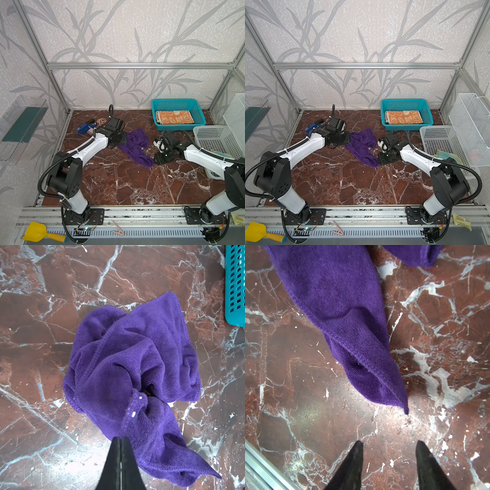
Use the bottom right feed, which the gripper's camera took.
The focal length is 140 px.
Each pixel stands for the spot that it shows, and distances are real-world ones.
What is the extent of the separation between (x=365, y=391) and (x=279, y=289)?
0.19 metres

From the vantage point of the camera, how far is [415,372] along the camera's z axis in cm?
13.9

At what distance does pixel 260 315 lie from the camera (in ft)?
0.79

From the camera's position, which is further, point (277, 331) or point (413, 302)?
point (277, 331)

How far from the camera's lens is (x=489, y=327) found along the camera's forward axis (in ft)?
0.34

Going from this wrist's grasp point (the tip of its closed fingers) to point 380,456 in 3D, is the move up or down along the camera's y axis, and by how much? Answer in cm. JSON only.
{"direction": "down", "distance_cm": 5.3}

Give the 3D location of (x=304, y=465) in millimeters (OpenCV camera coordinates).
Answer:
(-99, 148, 240)

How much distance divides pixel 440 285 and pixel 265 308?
247 mm

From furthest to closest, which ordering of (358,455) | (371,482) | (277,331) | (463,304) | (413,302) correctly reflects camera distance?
1. (277,331)
2. (371,482)
3. (413,302)
4. (463,304)
5. (358,455)

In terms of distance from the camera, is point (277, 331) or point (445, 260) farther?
point (277, 331)

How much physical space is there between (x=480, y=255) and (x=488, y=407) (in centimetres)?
12.4

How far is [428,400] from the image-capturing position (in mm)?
136

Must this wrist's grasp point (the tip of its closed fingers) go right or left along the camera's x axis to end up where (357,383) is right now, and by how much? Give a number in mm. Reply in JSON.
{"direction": "left", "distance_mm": 23}

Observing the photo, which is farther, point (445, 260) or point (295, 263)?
point (295, 263)

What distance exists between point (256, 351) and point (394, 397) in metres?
0.24

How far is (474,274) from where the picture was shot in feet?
0.35

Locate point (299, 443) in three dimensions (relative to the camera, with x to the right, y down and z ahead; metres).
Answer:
(-0.106, 0.113, 0.239)

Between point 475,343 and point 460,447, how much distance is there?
3.87 inches

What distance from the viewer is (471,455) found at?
12.3 centimetres

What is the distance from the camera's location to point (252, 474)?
1.035 ft

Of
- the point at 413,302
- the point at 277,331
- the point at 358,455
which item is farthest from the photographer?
the point at 277,331

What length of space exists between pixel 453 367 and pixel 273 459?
33.1 cm

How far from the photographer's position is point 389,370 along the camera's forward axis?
0.12 metres

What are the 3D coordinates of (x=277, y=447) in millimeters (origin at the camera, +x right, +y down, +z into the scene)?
(-153, 131, 266)

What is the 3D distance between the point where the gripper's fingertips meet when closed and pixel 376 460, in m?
0.10

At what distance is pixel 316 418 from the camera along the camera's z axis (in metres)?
0.21

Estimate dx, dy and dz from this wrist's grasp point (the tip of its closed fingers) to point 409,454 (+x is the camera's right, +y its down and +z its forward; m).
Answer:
(0.035, 0.044, 0.060)
